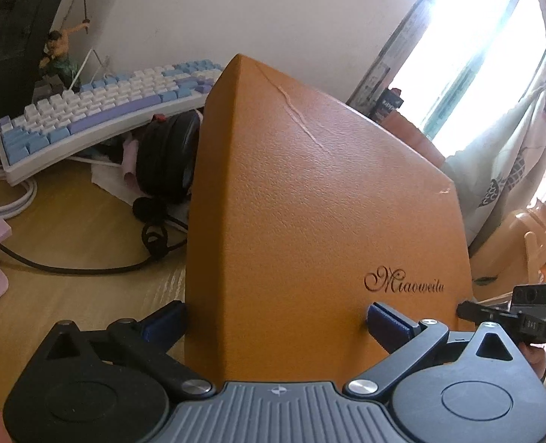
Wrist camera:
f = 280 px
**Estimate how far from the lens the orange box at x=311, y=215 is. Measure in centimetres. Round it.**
12 cm

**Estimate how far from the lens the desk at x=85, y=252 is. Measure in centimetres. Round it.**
18 cm

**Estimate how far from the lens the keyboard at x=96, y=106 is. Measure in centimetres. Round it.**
24 cm

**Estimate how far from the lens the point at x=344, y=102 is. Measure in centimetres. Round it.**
53 cm

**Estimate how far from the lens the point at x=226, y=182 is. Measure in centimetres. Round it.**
11 cm

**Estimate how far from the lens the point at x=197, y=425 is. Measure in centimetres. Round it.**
4 cm

